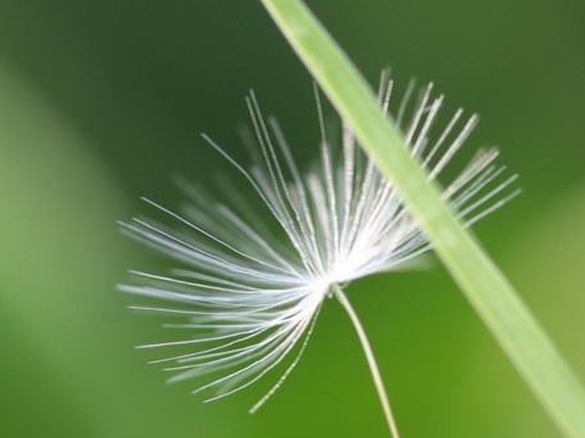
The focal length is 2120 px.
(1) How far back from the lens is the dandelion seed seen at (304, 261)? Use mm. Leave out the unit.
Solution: 70
